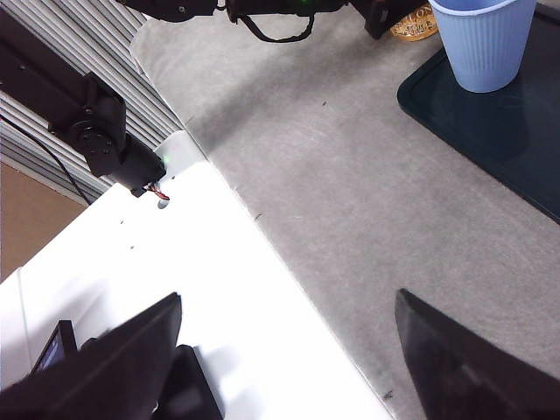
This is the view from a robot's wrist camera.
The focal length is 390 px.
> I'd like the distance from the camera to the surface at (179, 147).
56.1 cm.
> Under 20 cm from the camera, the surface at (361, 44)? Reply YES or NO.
NO.
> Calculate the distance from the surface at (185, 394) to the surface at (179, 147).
32.6 cm.
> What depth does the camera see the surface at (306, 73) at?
51.0 cm.
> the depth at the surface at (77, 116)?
42.0 cm.
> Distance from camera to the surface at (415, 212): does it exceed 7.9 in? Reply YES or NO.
YES.
